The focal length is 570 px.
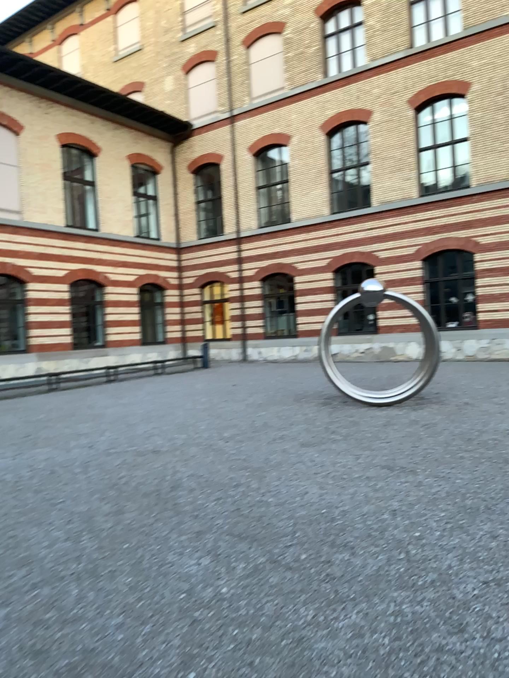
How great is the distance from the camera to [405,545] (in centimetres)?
369

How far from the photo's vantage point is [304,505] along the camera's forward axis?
4586 mm

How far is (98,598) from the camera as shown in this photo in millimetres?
3215

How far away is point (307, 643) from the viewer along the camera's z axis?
8.79 ft

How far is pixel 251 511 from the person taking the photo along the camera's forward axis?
4.53 m

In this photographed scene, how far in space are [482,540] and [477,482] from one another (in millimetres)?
1170

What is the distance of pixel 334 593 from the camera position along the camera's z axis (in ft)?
10.3

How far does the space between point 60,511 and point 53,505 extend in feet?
0.60

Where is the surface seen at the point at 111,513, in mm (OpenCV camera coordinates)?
(-1159, 1489, 4617)

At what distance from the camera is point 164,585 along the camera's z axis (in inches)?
131

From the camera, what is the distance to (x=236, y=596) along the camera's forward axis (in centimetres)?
317

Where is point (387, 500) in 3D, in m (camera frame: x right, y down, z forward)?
(1.08, 1.37, 4.57)

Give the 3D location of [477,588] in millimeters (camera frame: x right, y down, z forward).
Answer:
(1215, 1393, 3072)

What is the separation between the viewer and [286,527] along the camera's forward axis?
416 cm
